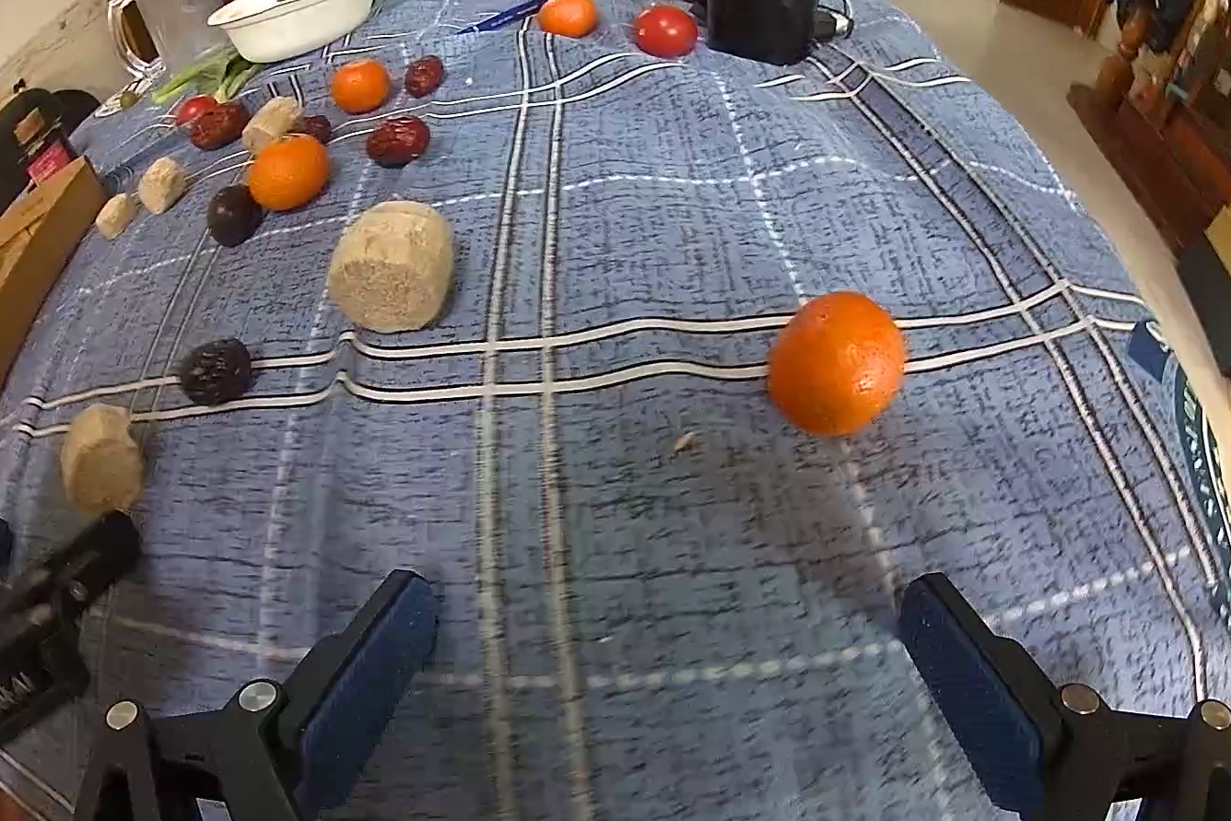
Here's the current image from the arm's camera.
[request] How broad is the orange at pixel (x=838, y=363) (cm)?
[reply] 2.9 cm.
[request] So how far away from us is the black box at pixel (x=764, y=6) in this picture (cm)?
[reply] 21.8 cm.
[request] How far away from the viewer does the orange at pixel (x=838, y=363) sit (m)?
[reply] 0.112 m.
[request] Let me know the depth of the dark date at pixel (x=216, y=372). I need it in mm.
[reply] 129 mm.
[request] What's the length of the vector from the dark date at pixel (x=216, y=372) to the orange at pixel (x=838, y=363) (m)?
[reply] 0.171 m.
